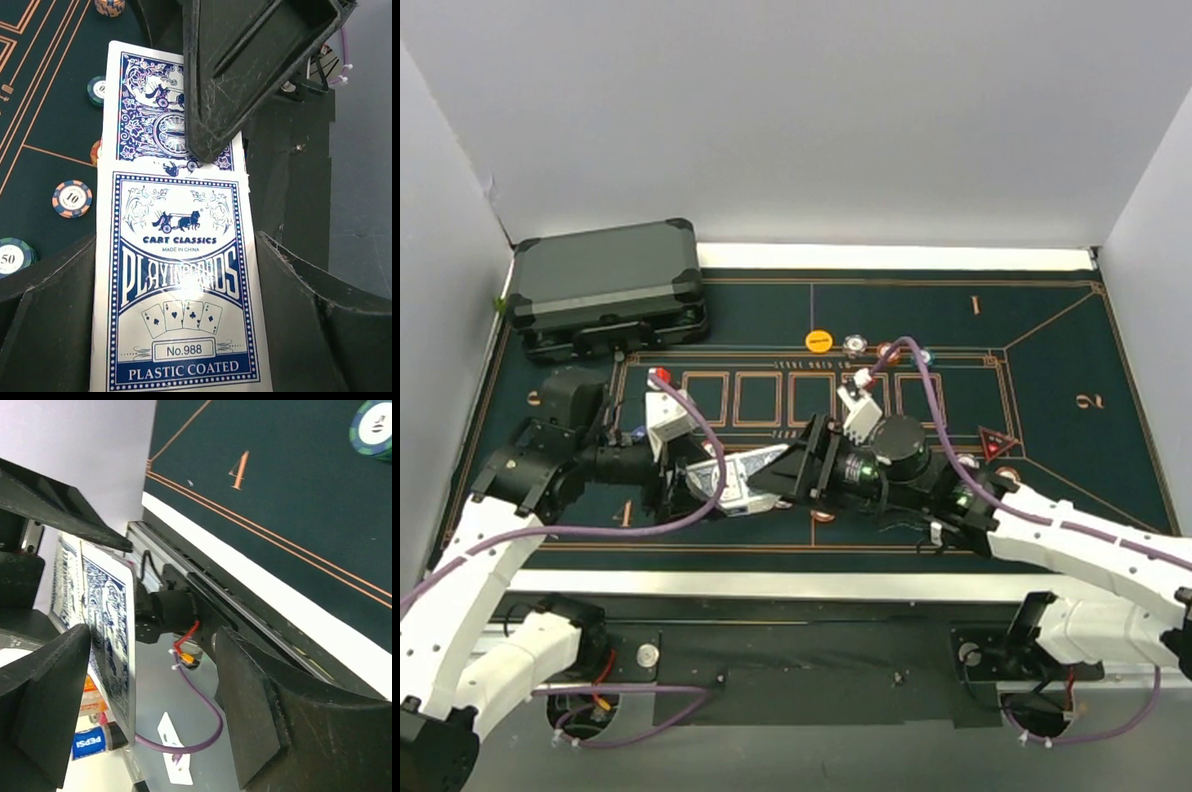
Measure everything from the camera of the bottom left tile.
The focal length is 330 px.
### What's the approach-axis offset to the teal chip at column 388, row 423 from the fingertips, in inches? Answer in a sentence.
The along-axis distance from the fingertips to the teal chip at column 388, row 423 works out to 5.7 inches.

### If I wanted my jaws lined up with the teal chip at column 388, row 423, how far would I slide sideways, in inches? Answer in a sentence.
The left/right displacement of the teal chip at column 388, row 423 relative to the tool tip is 6.2 inches to the right.

